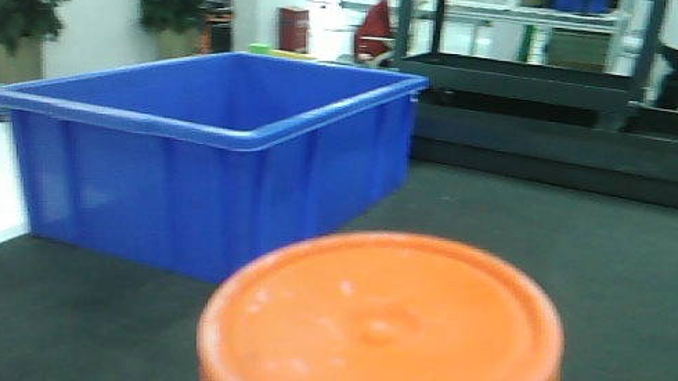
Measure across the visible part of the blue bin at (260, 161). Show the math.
Real size ≈ 52.1 cm
Endpoints: (26, 193), (410, 141)
Size in the image = √((410 - 26)² + (193 - 141)²) = 388 px
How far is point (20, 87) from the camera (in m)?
0.767
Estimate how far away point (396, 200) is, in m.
1.023
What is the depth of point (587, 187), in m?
1.112
